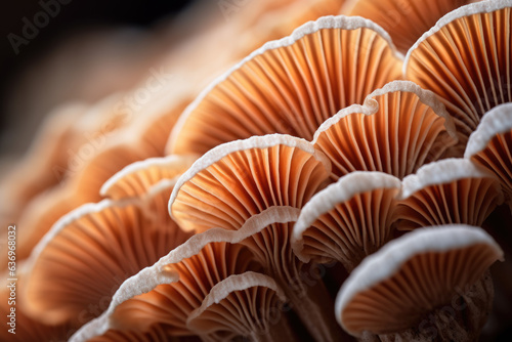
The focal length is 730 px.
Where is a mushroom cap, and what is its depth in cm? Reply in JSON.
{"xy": [290, 84], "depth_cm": 11.4}
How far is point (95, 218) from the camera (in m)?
0.12
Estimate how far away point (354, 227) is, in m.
0.10
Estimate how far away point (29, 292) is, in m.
0.12
